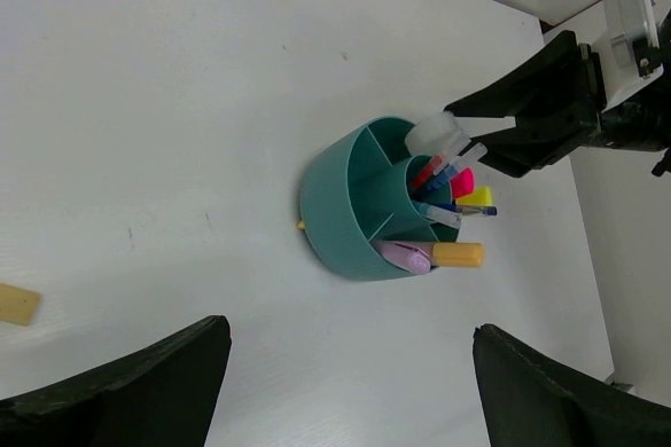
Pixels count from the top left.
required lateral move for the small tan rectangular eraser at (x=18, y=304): Left
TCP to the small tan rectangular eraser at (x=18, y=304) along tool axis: 8.6 centimeters
